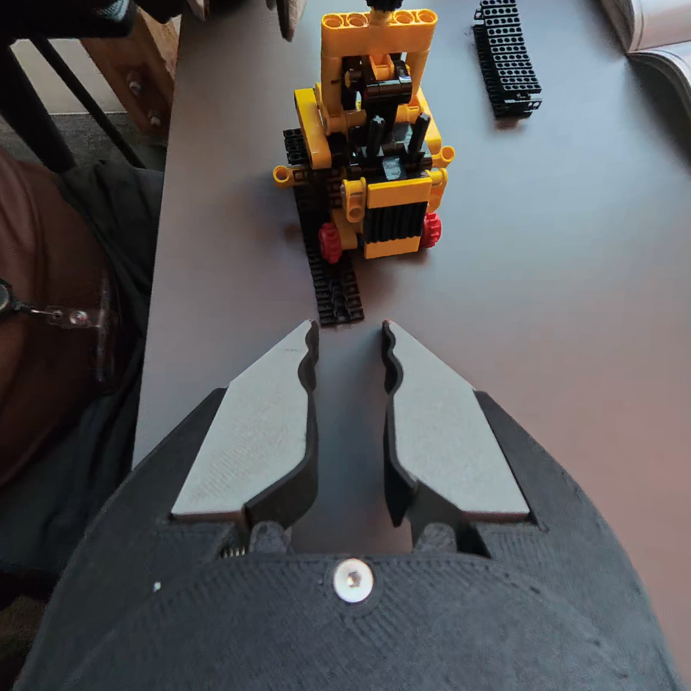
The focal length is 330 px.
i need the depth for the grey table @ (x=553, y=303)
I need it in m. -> About 0.160 m.
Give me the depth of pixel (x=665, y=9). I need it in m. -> About 0.197 m.
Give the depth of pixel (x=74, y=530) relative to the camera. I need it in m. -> About 0.249 m.
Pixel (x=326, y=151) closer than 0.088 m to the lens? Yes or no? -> No.
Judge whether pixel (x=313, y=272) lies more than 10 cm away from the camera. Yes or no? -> Yes.
